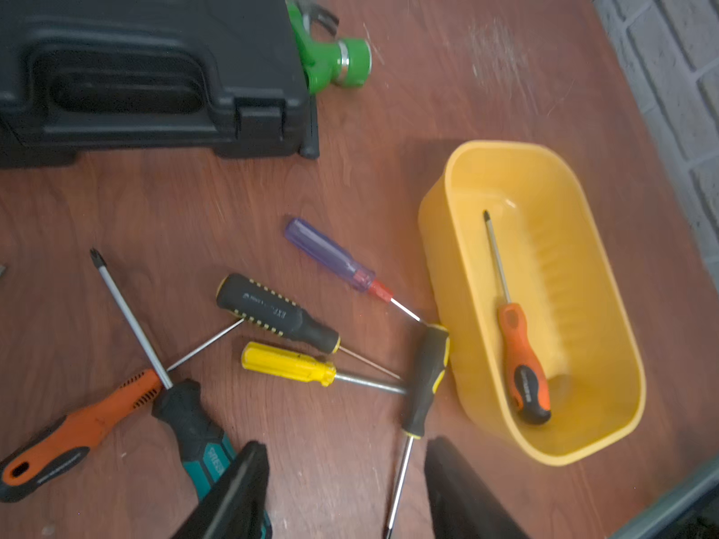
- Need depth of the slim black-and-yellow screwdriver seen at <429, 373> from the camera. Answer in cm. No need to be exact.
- It's 24 centimeters away.
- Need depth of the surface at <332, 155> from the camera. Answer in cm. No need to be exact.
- It's 29 centimeters away.
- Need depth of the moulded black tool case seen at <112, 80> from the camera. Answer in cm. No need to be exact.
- It's 20 centimeters away.
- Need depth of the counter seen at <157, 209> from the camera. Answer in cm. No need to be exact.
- It's 22 centimeters away.
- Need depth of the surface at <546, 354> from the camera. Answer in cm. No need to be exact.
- It's 32 centimeters away.
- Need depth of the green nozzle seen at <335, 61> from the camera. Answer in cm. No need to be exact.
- It's 28 centimeters away.
